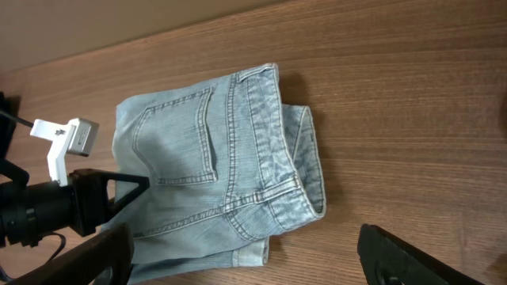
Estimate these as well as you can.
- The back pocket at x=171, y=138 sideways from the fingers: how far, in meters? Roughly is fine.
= left 0.11
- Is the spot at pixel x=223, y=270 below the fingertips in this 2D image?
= yes
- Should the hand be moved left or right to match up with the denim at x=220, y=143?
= left
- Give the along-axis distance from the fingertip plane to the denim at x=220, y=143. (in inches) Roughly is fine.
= 8
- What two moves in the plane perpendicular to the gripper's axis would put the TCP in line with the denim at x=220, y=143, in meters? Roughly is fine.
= left 0.04, then down 0.06
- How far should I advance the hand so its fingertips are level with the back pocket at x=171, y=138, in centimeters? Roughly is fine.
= 24
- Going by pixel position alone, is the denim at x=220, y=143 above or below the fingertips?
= above
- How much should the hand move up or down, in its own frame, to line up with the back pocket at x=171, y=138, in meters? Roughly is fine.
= down 0.07
